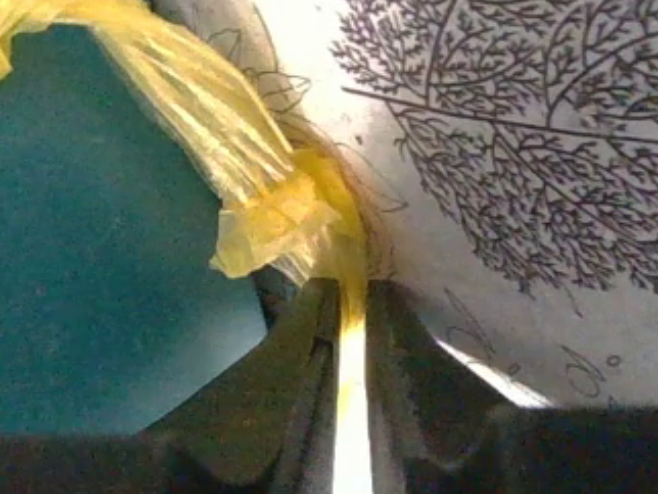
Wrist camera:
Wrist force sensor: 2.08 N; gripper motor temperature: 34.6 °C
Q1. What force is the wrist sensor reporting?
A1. 2.08 N

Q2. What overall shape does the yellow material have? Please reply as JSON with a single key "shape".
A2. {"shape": "long, crumpled strip"}

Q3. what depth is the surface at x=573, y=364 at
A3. I'd estimate 11.9 cm.

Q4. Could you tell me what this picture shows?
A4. A dark two-fingered gripper is at a crumpled, translucent yellow strip, with a teal surface on the left and a pale surface with dark branching line art on the right.

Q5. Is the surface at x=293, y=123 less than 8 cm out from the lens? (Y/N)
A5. N.

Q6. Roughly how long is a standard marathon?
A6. About 42.2 kilometres

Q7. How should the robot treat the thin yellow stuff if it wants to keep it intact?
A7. Grip gently and avoid tugging.

